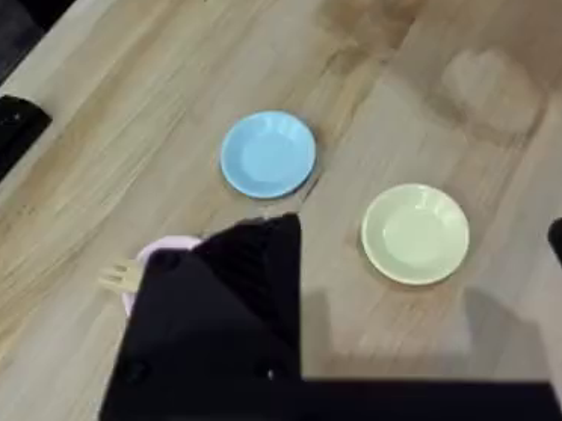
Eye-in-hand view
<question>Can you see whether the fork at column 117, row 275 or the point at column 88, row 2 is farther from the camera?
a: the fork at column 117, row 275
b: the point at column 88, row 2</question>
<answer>b</answer>
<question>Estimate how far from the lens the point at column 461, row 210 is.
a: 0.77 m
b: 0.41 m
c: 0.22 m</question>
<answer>b</answer>
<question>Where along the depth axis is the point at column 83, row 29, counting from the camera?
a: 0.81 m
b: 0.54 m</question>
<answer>b</answer>
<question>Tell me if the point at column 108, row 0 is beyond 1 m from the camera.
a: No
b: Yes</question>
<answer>a</answer>
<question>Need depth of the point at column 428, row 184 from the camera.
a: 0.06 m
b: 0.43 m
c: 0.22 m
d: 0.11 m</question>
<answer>b</answer>
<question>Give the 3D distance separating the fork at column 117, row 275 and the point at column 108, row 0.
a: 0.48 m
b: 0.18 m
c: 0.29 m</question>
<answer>c</answer>
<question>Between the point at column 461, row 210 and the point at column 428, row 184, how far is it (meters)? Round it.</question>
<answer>0.04 m</answer>
